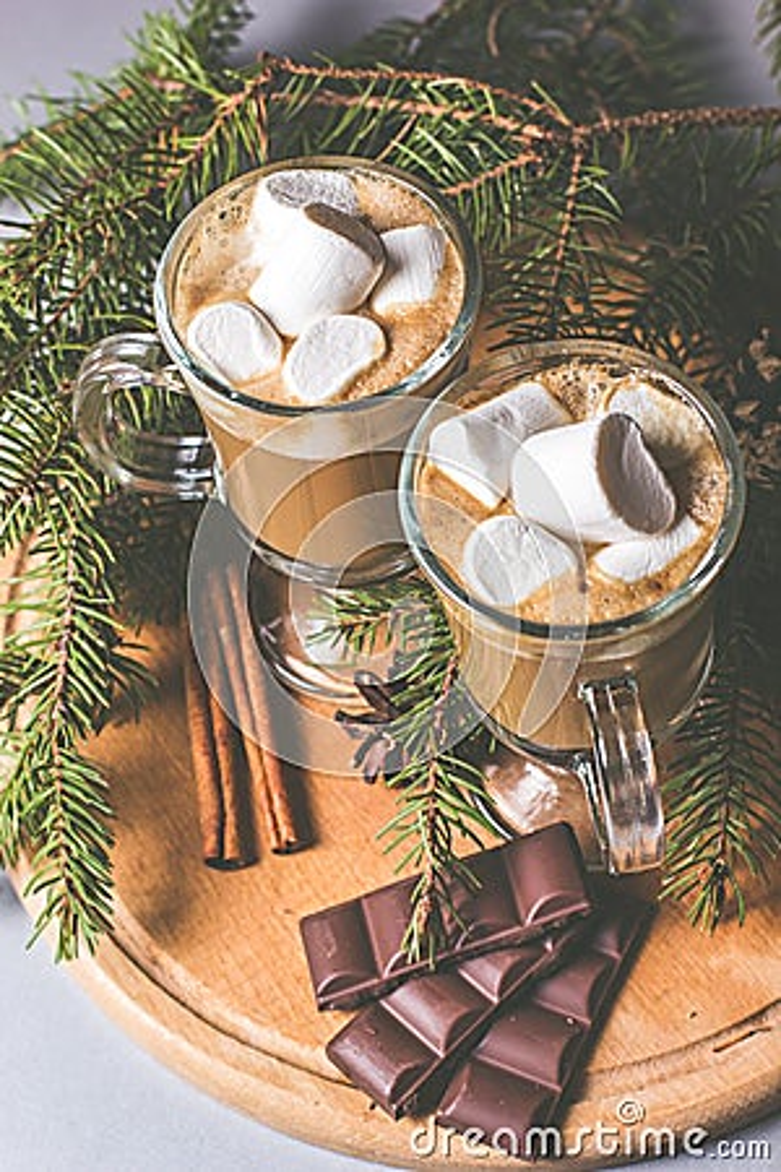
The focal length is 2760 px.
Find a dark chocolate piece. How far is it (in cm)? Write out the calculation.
Pixel: (469, 928)
Endpoints: (311, 970), (581, 865)
Span in pixels = √((581 - 311)² + (970 - 865)²) = 290 px
Real span ≈ 7.3 cm
Distance from the camera = focal length · real span / span in pixels = 2760 · 7.3 / 290 = 69.5 cm
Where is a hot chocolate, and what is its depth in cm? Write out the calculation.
Pixel: (316, 342)
Endpoints: (300, 556), (337, 160)
Span in pixels = √((337 - 300)² + (556 - 160)²) = 398 px
Real span ≈ 9.9 cm
Distance from the camera = focal length · real span / span in pixels = 2760 · 9.9 / 398 = 68.7 cm
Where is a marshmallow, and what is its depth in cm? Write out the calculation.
Pixel: (592, 483)
Endpoints: (514, 467), (675, 501)
Span in pixels = √((675 - 514)² + (501 - 467)²) = 165 px
Real span ≈ 3.9 cm
Distance from the camera = focal length · real span / span in pixels = 2760 · 3.9 / 165 = 65.2 cm
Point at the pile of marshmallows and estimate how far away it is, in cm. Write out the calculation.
Pixel: (568, 488)
Endpoints: (469, 496), (701, 441)
Span in pixels = √((701 - 469)² + (496 - 441)²) = 238 px
Real span ≈ 5.6 cm
Distance from the camera = focal length · real span / span in pixels = 2760 · 5.6 / 238 = 64.9 cm
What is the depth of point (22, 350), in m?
0.739
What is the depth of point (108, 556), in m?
0.730
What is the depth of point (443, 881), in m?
0.687
